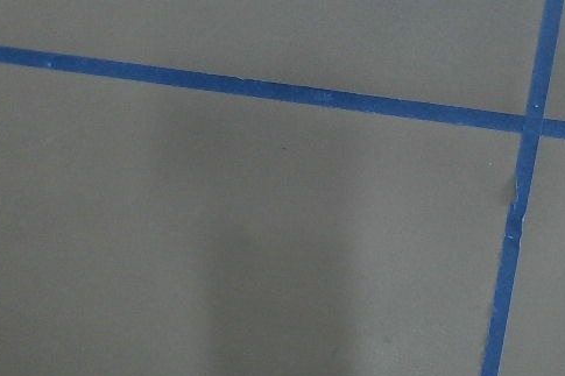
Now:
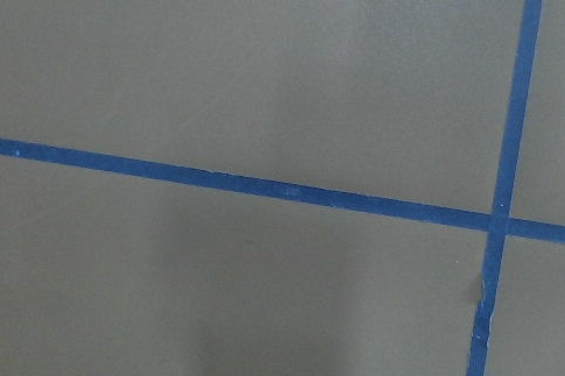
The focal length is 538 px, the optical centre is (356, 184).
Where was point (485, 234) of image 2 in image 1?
[518, 136]
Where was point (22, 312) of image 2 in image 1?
[65, 221]
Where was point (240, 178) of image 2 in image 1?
[271, 85]
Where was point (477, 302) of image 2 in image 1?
[509, 203]
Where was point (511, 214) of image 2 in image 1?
[546, 115]
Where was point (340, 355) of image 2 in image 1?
[374, 257]
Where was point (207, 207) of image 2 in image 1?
[240, 115]
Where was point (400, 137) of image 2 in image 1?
[432, 39]
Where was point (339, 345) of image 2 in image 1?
[373, 247]
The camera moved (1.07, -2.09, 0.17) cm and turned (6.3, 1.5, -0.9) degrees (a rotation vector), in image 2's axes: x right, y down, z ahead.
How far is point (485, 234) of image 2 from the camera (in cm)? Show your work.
Match in image 1: (518, 136)
Lens distortion: small
Without the rotation = (518, 136) rotated by (-6.3, -1.5, 0.9) degrees = (502, 198)
Disparity in y = 198 − 234 = -36 px
Pixels from centre = 198 − 184 = 14 px
Depth = (focal length × move down − pixels from centre × move ahead) ÷ disparity = (538 × (-2.09) − 14 × 0.17) ÷ (-36) = (-1124.42 − 2.38) ÷ (-36) = -1126.8 ÷ (-36) = 31.3 cm
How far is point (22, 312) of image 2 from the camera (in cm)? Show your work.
Match in image 1: (65, 221)
Lens distortion: small
Without the rotation = (65, 221) rotated by (-6.3, -1.5, 0.9) degrees = (41, 277)
Disparity in y = 277 − 312 = -35 px
Pixels from centre = 277 − 184 = 93 px
Depth = (focal length × move down − pixels from centre × move ahead) ÷ disparity = (538 × (-2.09) − 93 × 0.17) ÷ (-35) = (-1124.42 − 15.81) ÷ (-35) = -1140.23 ÷ (-35) = 32.6 cm
